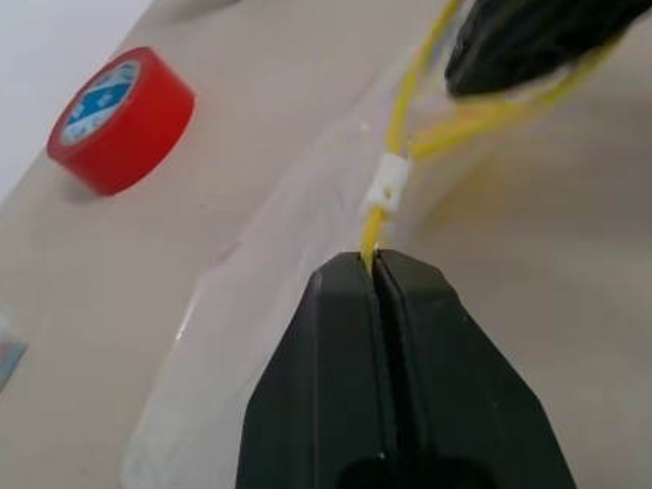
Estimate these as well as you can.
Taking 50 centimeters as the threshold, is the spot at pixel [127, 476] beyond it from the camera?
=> no
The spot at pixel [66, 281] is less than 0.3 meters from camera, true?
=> no
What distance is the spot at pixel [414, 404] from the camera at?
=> around 6.4 centimeters
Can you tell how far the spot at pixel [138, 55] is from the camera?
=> around 44.2 centimeters
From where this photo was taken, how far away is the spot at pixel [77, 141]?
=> around 41.5 centimeters
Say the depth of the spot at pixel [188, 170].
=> around 39.5 centimeters
